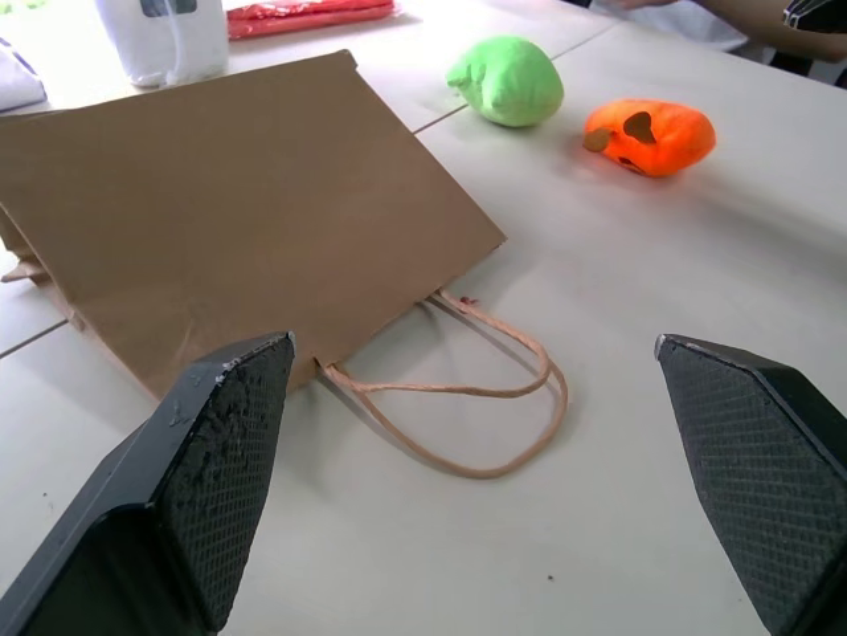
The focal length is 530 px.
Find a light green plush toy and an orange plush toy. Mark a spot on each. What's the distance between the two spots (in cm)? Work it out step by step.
Light green plush toy: at (507, 78), depth ≈ 38.5 cm
Orange plush toy: at (654, 138), depth ≈ 36.6 cm
Offset across the image ≈ 11.3 cm
Depth offset = 38.5 - 36.6 = 1.9 cm
Distance = sqrt(offset across the image^2 + depth offset^2) = sqrt(11.3^2 + 1.9^2) = 11.5 cm
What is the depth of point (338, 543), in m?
0.19
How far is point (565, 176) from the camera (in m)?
0.38
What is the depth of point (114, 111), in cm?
22.3
